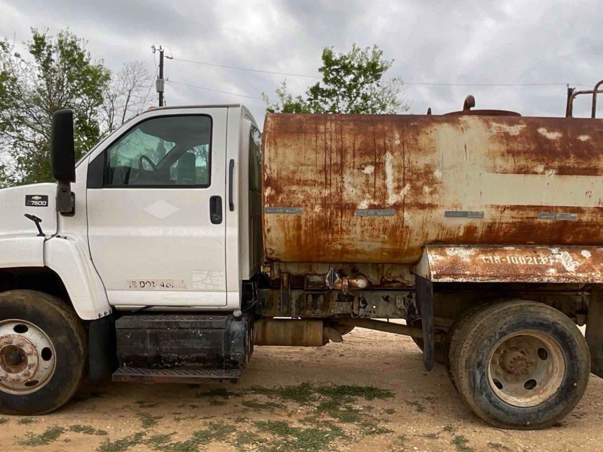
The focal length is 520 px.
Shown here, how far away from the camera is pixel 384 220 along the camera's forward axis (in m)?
4.09

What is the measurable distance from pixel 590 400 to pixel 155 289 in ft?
13.6

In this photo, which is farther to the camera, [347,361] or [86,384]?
[347,361]

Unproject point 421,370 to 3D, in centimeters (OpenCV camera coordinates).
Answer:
(134, 161, 562)

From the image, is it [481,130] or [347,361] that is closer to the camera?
[481,130]

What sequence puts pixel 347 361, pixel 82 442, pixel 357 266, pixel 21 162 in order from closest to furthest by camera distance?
pixel 82 442 → pixel 357 266 → pixel 347 361 → pixel 21 162

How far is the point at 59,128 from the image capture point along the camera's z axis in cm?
392

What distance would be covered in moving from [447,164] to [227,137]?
1764 millimetres

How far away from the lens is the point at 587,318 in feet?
14.7

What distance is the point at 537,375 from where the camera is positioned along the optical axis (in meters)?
4.24

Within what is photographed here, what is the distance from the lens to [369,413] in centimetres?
436

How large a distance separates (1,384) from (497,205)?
13.9ft

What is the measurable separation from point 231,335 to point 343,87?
1447 cm

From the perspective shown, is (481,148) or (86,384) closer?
(481,148)

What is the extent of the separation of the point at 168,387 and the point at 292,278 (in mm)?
1721

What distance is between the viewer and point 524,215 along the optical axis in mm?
4041

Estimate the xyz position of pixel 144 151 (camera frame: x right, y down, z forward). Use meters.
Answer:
(-1.28, -0.59, 4.38)

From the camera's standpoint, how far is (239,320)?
4217 millimetres

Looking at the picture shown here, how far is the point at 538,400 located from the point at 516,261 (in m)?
1.16

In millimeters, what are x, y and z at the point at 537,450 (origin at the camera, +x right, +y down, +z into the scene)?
(1765, 1681, 3683)

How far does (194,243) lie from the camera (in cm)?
421

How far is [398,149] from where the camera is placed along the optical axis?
4102 mm

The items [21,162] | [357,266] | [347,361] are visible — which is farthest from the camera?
[21,162]
